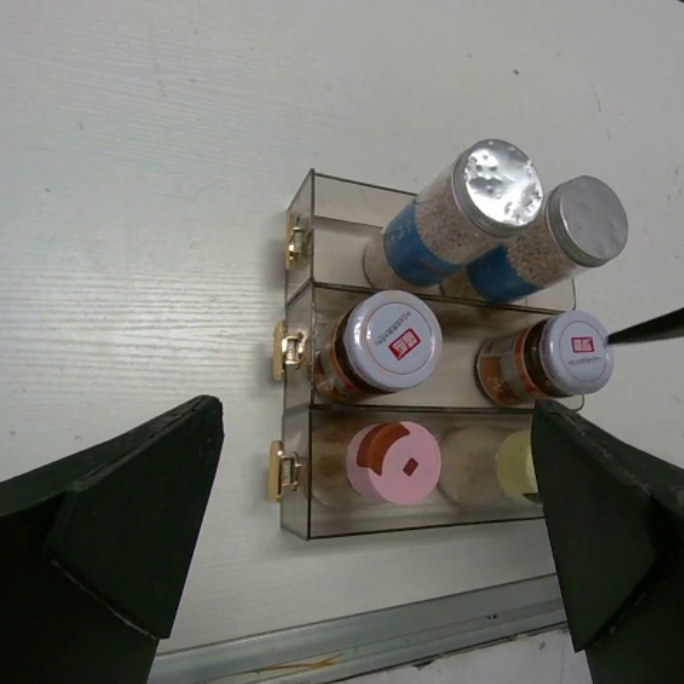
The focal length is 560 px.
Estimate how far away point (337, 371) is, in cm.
35.0
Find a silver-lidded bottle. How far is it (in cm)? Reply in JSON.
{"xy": [580, 231], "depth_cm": 34.7}
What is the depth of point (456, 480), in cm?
44.8
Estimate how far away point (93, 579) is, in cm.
8.8
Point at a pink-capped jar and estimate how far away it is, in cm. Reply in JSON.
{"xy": [386, 462], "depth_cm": 30.9}
